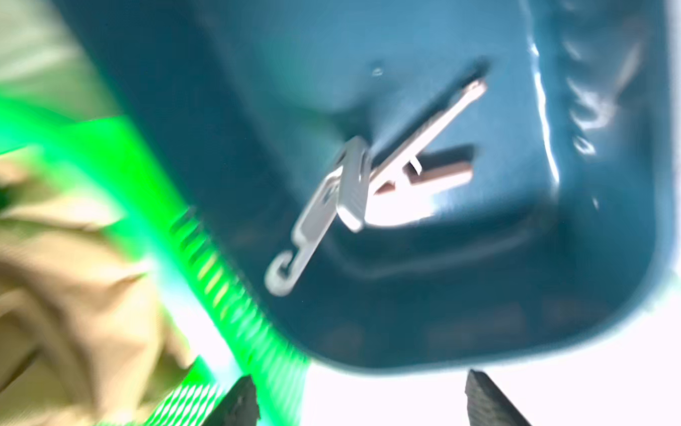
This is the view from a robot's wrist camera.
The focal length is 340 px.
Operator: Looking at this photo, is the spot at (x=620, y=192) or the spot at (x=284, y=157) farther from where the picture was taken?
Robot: spot at (x=284, y=157)
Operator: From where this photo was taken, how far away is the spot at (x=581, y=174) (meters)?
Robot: 0.154
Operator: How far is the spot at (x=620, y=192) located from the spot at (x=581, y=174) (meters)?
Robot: 0.024
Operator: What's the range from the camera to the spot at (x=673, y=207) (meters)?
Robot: 0.108
